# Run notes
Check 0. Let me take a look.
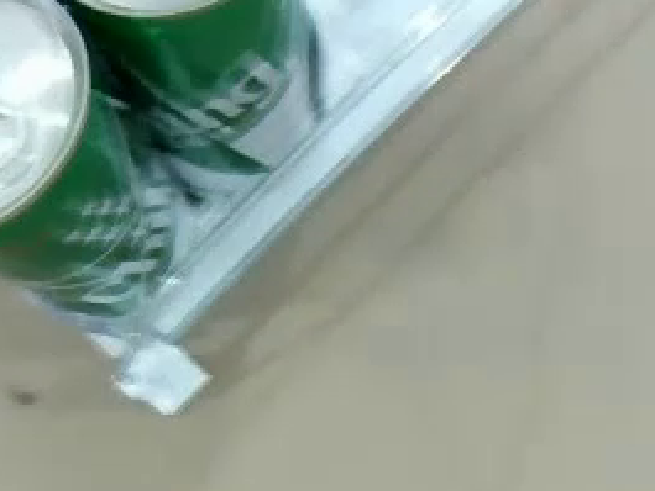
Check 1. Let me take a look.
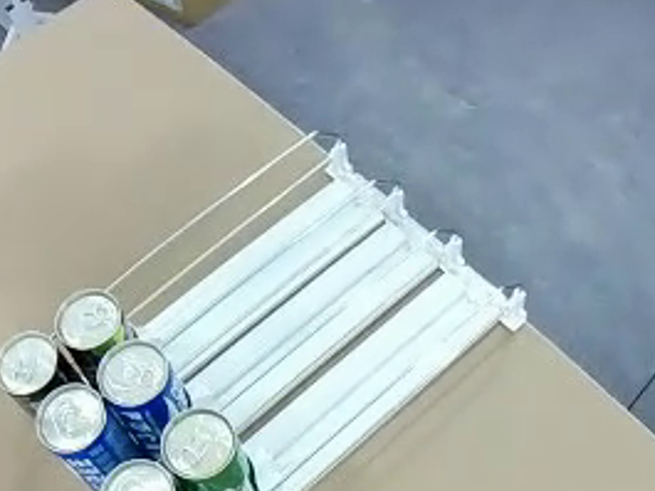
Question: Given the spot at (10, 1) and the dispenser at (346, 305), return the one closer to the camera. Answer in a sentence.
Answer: Looking at the spot at (10, 1) and the dispenser at (346, 305), what sits nearer the lens is the dispenser at (346, 305).

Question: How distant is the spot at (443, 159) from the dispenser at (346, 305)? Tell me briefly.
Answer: Straight-line distance, the dispenser at (346, 305) to the spot at (443, 159): 126.1cm.

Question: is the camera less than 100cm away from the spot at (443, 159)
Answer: no

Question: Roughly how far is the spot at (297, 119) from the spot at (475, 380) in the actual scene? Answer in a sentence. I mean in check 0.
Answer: distance from the spot at (297, 119) to the spot at (475, 380) is roughly 10.5cm

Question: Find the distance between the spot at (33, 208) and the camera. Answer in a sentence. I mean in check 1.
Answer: The camera sees the spot at (33, 208) at a depth of 87.3cm.

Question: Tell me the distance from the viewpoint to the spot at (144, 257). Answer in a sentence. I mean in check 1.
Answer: From where the picture was taken, the spot at (144, 257) is about 82.9cm away.

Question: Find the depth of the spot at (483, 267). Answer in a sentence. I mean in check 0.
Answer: The spot at (483, 267) is at a depth of 29.4cm.

